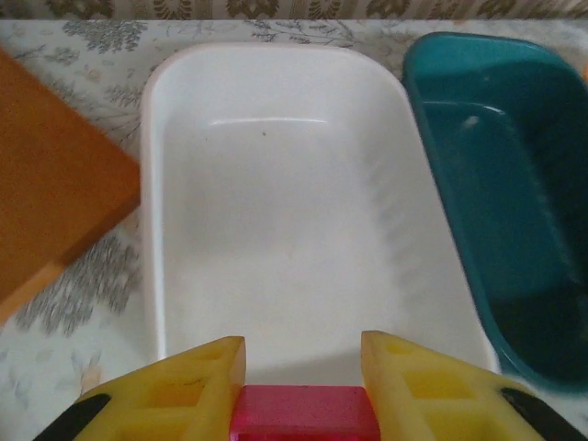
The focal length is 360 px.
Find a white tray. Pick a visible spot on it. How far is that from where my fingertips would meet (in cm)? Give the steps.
Where the fingertips would meet: at (304, 352), depth ≈ 9.4 cm
White tray: at (276, 230), depth ≈ 24.6 cm
Forward = object depth − fingertip depth = 24.6 − 9.4 = 15.2 cm
Right of the fingertips ≈ -1.6 cm
Down from the fingertips ≈ -2.8 cm
Total distance = √(forward² + right² + down²) = √(15.2² + (-1.6)² + (-2.8)²) = 15.5 cm
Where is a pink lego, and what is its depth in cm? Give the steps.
Location: (305, 414)
Edge pixels: (233, 412), (373, 412)
Size in the image = 373 − 233 = 140 px
Actual size ≈ 2.9 cm
Depth = focal length × actual size / size in the image = 360 × 2.9 / 140 = 7.5 cm
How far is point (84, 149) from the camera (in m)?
0.22
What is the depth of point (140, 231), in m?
0.23
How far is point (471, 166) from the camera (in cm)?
30.2
